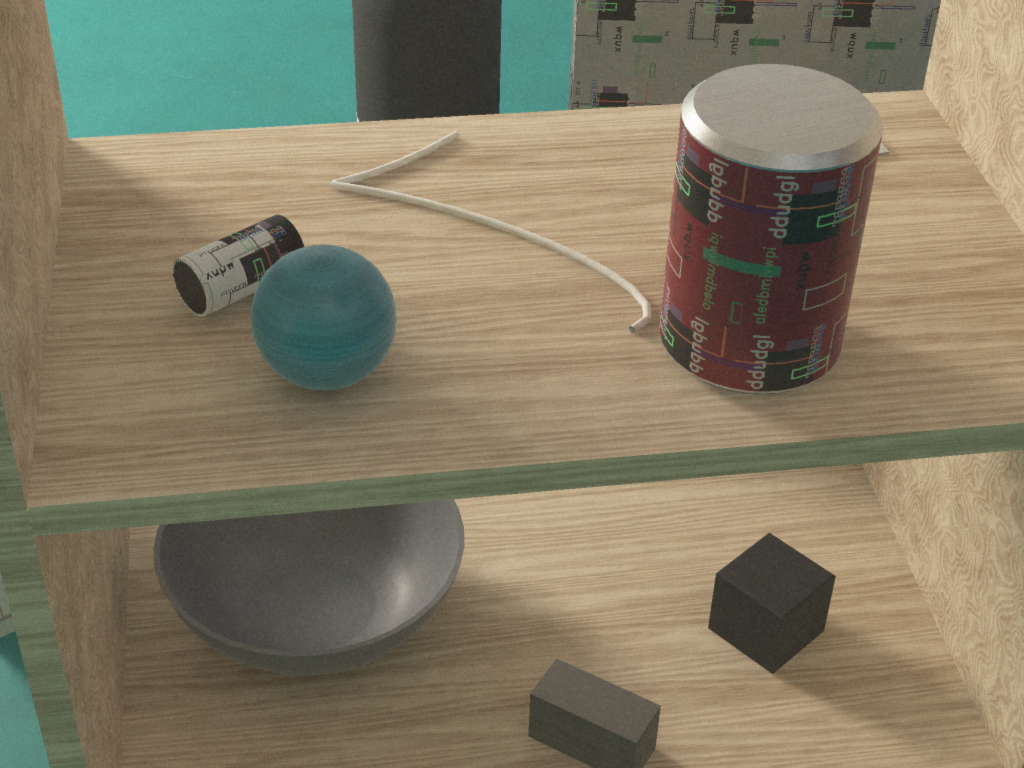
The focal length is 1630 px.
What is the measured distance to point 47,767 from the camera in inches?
31.80

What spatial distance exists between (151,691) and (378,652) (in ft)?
0.40

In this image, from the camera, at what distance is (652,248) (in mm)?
721

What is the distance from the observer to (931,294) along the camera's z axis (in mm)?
699

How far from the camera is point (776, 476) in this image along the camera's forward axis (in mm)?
963

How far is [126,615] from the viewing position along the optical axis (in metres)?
0.87

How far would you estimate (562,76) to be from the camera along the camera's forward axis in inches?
53.57

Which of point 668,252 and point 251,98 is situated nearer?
point 668,252

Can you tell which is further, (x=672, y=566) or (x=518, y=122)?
(x=672, y=566)

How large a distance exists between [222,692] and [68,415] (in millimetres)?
251

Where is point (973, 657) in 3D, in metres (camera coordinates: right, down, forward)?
(0.235, 0.139, 0.830)

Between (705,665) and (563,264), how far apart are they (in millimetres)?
255

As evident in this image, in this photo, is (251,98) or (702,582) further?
(251,98)

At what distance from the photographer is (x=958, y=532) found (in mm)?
836

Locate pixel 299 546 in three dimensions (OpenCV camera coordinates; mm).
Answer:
(-117, 90, 902)

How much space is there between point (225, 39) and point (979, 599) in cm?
85.4

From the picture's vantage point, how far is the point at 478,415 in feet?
2.07
